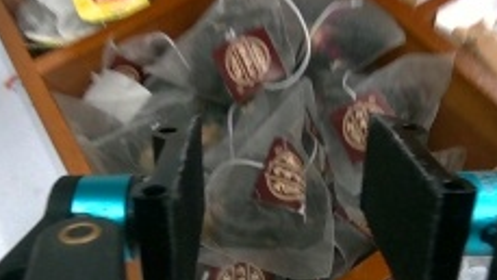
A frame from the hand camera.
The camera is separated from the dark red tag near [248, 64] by 15.2 cm.
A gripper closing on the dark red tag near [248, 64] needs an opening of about 1.8 cm.
